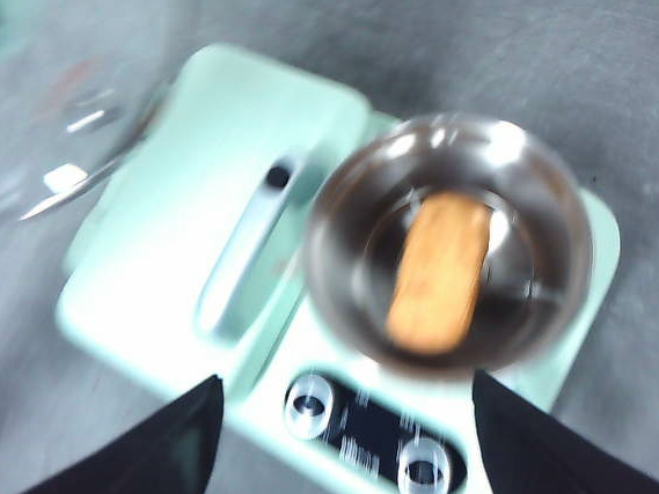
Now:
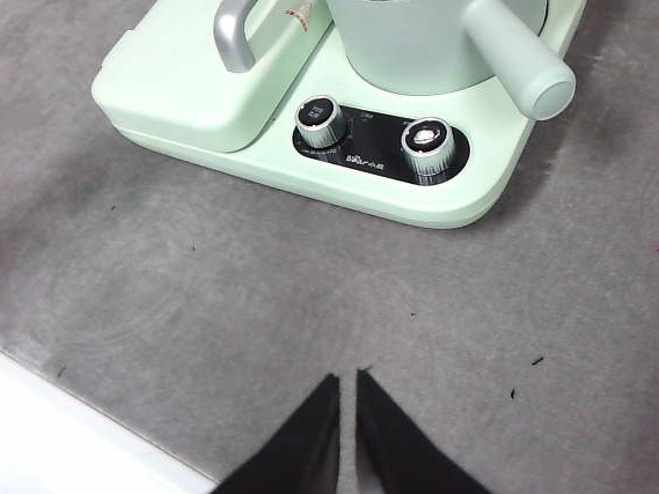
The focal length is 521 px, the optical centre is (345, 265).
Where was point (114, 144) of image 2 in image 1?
hidden
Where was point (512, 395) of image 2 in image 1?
out of view
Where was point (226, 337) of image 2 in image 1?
out of view
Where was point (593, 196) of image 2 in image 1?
hidden
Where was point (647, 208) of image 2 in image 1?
out of view
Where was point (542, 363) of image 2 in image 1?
out of view
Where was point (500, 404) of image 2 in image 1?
out of view
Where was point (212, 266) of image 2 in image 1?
hidden
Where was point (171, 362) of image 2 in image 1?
out of view
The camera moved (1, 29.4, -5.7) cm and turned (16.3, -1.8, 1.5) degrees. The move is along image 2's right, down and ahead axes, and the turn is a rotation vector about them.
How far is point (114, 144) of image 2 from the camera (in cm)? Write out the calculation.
Match in image 1: hidden, so can't triangulate
Depth by eye ≈ 53.4 cm
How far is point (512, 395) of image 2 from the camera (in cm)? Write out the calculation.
Match in image 1: out of view, so can't triangulate
Depth by eye ≈ 31.9 cm
